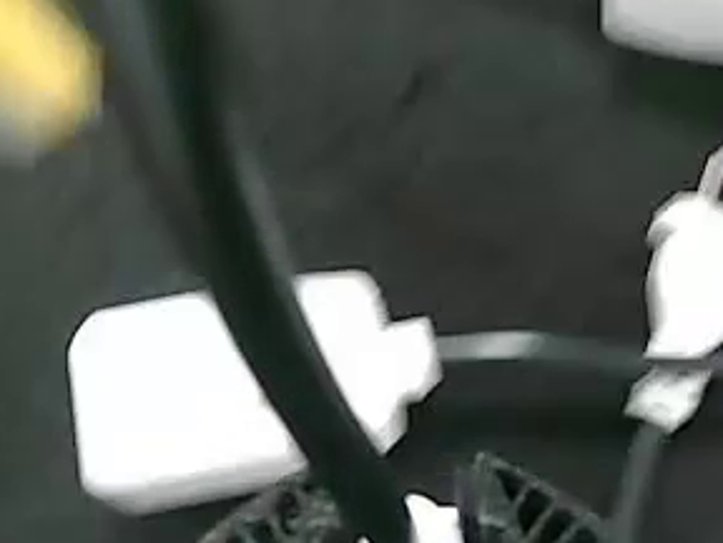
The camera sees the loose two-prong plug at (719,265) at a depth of 199 mm.
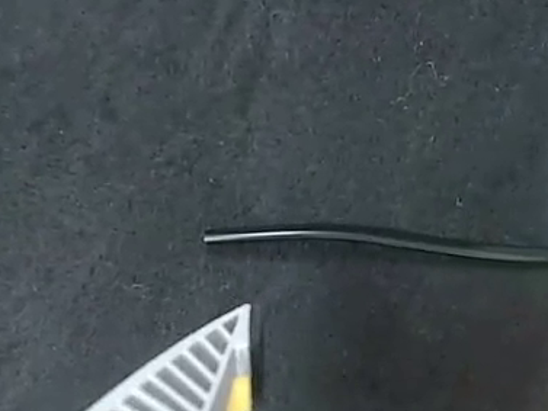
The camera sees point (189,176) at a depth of 174 mm.
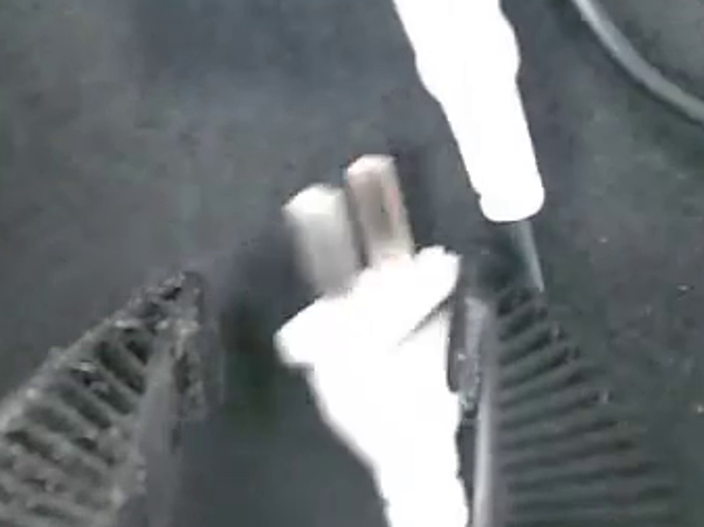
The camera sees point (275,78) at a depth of 122 mm.
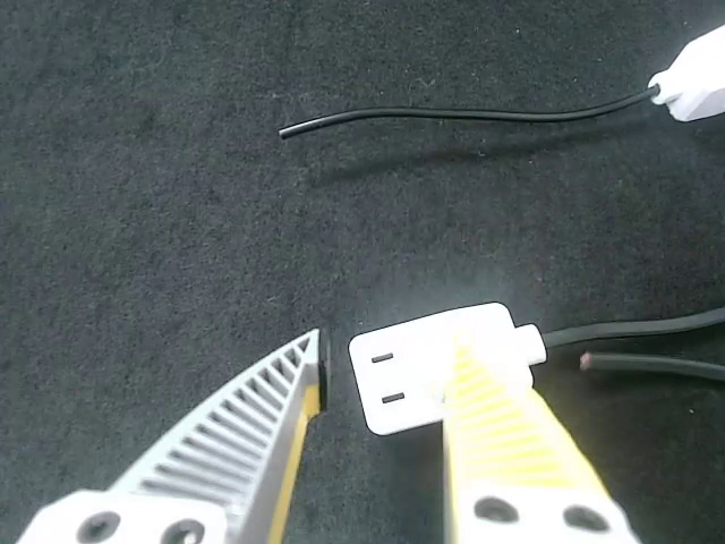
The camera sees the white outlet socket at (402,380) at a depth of 140 mm.
